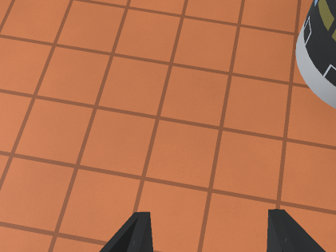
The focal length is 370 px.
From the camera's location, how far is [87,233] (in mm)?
158

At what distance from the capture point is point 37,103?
185 millimetres

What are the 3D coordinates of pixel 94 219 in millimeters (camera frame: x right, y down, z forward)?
(-31, 40, 160)

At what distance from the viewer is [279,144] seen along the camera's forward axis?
16.9cm

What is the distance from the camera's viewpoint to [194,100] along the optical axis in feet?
0.593

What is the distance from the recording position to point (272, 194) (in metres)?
0.159

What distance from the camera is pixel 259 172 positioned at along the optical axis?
164 mm

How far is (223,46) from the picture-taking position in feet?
0.632

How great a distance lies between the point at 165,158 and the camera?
17.0cm

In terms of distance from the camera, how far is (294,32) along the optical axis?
0.194 meters
